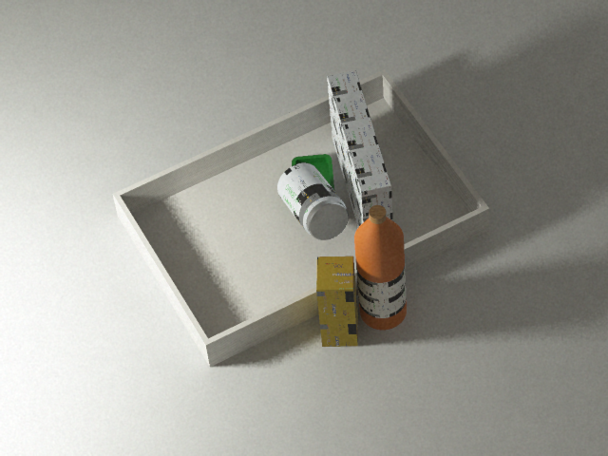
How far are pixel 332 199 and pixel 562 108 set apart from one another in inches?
22.21

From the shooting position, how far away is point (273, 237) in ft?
12.926

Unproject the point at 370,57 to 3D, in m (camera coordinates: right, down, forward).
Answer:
(0.135, -0.349, 4.193)

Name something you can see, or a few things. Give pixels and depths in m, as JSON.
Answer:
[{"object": "bottle", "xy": [380, 271], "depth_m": 3.647}]

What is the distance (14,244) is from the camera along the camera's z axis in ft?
13.032

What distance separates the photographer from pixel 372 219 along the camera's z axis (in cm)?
357.6

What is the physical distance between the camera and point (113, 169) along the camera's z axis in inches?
160.04

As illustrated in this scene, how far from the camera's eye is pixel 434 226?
154.73 inches

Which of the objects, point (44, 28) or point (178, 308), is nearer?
point (178, 308)

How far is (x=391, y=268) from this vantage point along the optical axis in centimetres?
365.0

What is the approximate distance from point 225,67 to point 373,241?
751mm

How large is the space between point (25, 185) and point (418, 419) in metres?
0.945

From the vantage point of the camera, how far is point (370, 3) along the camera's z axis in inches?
168.50

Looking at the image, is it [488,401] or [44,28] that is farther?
[44,28]

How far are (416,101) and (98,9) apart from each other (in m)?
0.719

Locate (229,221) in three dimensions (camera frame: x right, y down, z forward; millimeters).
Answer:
(-144, -12, 3968)

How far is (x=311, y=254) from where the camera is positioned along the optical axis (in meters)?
3.911

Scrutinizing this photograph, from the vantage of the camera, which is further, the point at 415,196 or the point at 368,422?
the point at 415,196
